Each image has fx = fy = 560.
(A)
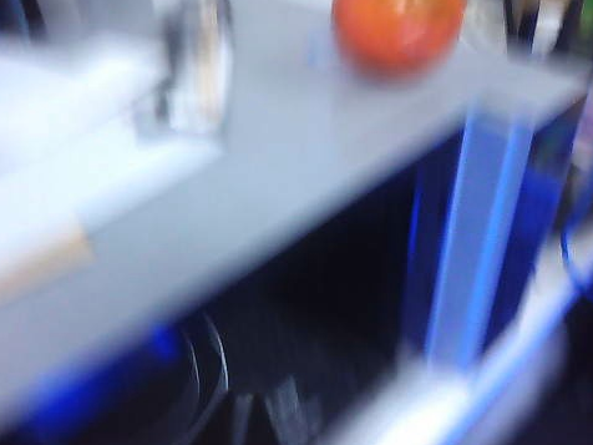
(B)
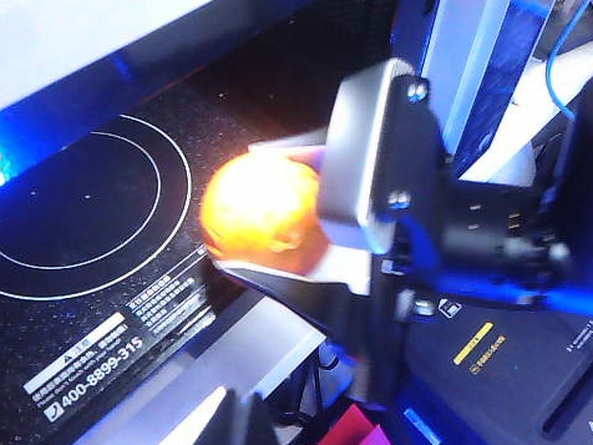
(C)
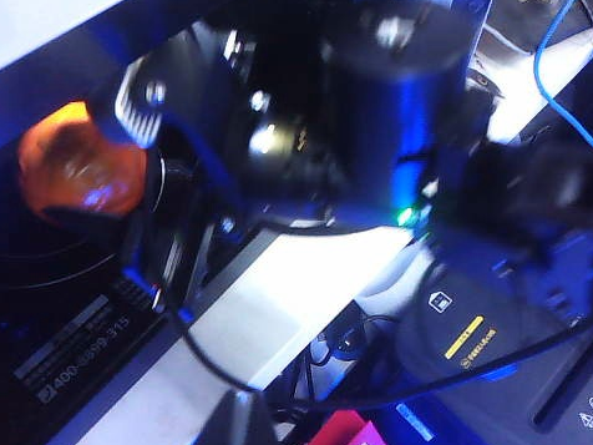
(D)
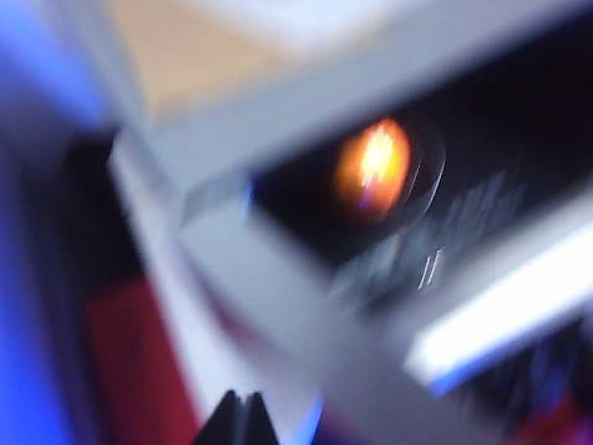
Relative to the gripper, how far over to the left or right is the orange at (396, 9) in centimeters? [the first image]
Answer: 5.9 right
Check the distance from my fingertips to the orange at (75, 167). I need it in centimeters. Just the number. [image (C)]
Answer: 21.0
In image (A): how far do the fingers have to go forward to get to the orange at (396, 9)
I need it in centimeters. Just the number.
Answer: 24.1
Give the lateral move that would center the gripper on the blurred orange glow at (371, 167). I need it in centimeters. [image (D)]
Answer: 6.8 right
